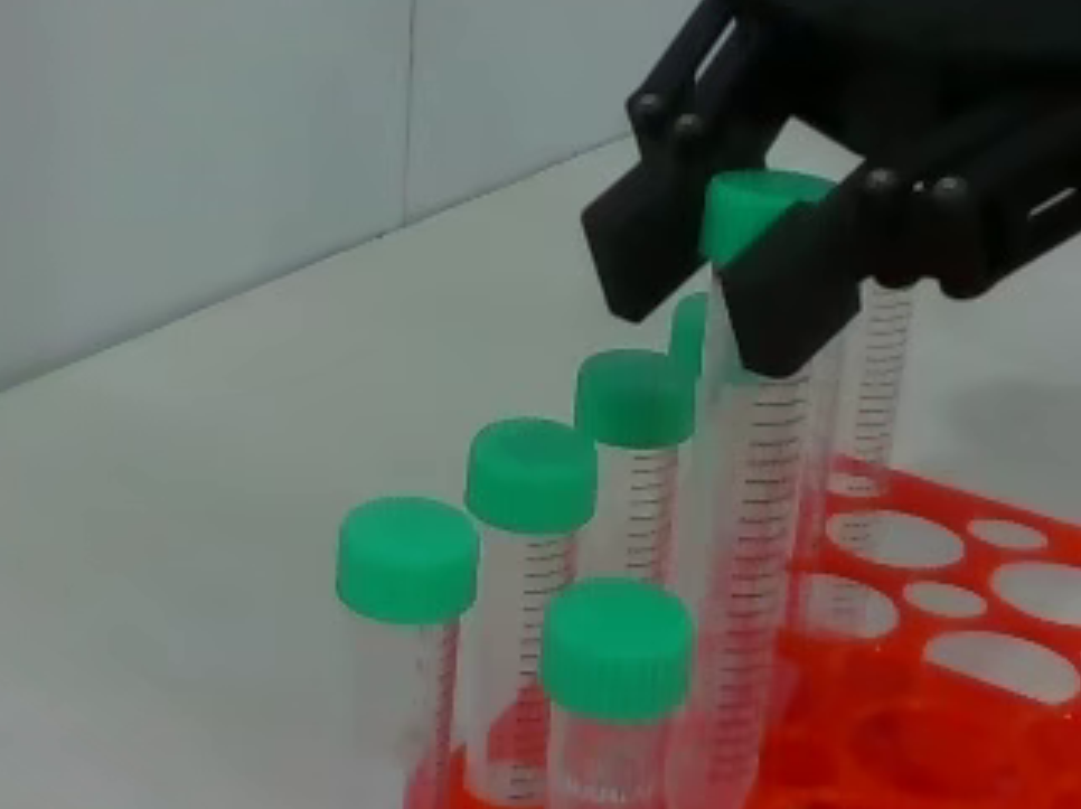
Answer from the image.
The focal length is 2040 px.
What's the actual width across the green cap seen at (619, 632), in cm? 2.0 cm
